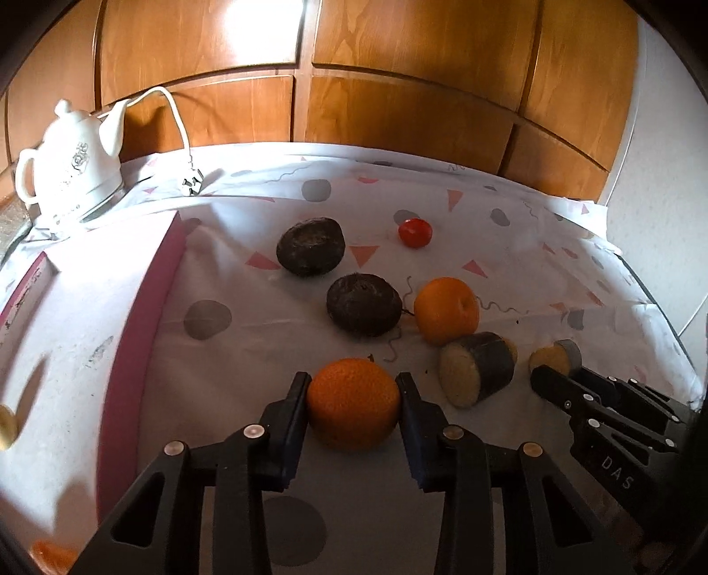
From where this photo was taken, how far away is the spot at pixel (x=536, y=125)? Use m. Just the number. 0.345
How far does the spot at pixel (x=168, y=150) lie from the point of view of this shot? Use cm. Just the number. 31.7
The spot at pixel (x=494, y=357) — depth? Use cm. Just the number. 11.5
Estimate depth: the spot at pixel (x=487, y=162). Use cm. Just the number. 40.8
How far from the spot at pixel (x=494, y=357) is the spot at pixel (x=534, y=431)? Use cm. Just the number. 6.0
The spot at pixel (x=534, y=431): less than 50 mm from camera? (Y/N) N
